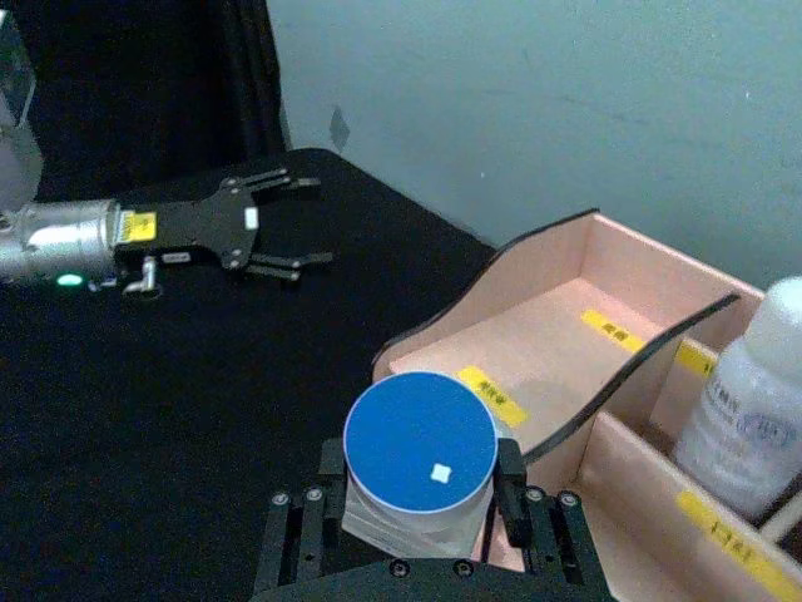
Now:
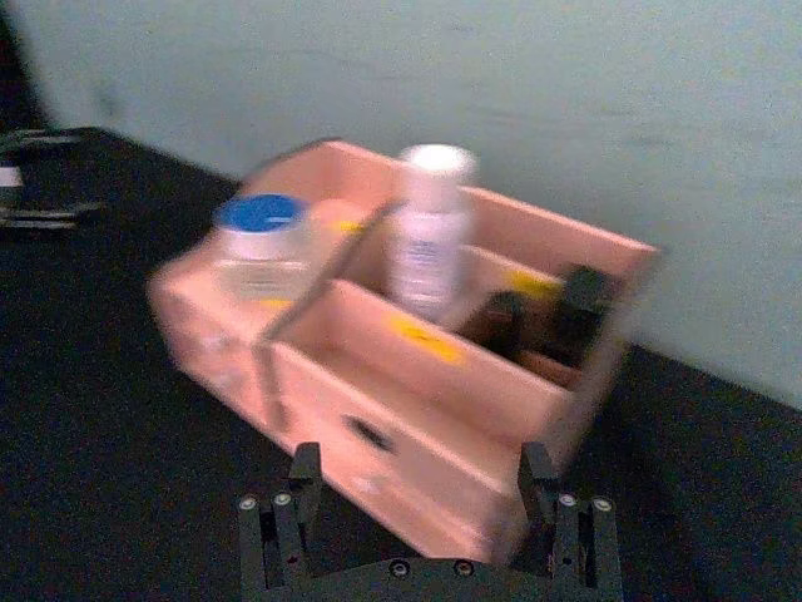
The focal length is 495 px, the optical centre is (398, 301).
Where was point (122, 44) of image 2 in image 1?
[365, 78]
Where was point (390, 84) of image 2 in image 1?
[678, 151]
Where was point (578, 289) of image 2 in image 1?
out of view
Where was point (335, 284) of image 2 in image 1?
[603, 418]
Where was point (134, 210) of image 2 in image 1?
[349, 243]
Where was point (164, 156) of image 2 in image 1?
[381, 187]
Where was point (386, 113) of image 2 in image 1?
[662, 183]
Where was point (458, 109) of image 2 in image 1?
[778, 194]
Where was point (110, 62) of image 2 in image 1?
[350, 93]
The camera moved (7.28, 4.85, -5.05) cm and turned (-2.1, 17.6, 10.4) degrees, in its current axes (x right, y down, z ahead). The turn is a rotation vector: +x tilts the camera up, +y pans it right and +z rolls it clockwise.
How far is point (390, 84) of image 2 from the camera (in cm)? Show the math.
Same point in image 1: (678, 151)
Lens distortion: small
Without the rotation = (678, 151) rotated by (2.1, -17.6, -10.4) degrees = (476, 117)
Shift in x = 476 - 390 = 86 px
Pixels from centre = 476 - 398 = 78 px
Depth = (focal length · move right - pixels from centre · move ahead) / shift = (495 · 7.28 - 78 · (-5.05)) / 86 = (3603.6 - (-393.9)) / 86 = 3997.5 / 86 = 46.5 cm
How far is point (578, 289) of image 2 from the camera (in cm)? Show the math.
Same point in image 1: out of view, so can't triangulate
Depth by eye ≈ 24.9 cm
